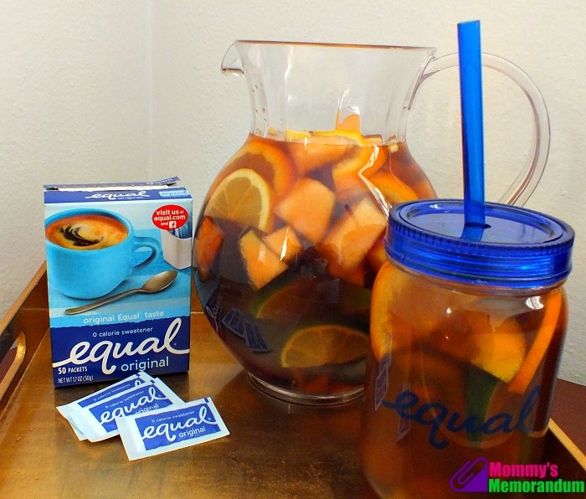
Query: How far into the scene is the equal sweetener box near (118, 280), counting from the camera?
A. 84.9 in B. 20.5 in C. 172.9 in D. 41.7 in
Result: B
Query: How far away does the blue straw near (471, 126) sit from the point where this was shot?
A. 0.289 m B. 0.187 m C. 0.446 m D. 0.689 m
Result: C
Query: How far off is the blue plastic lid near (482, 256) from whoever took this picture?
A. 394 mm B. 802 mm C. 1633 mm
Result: A
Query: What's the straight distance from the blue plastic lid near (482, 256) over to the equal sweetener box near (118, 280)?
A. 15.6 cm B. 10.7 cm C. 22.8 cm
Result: C
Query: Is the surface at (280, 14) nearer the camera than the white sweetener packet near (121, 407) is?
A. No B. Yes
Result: A
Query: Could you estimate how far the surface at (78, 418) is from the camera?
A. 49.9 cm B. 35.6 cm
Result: A
